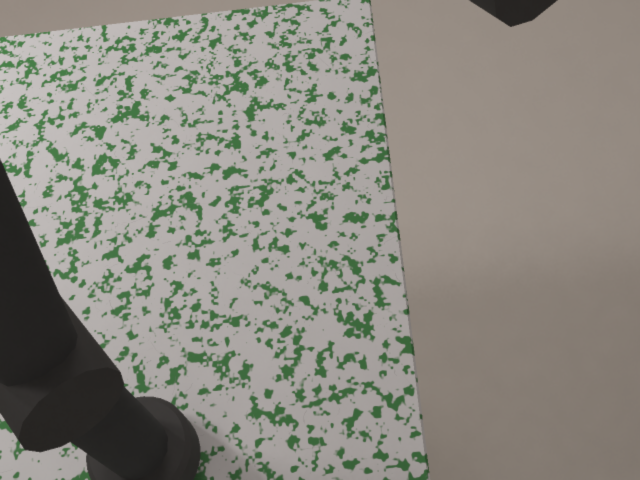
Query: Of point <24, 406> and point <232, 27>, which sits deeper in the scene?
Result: Point <232, 27>
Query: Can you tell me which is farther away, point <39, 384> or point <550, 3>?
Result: Point <39, 384>
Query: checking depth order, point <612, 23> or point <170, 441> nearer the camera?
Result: Point <170, 441>
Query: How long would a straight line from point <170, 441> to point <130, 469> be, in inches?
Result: 1.6 inches
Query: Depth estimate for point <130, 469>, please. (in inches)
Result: 20.2 inches
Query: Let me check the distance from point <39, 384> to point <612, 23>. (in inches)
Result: 73.7 inches
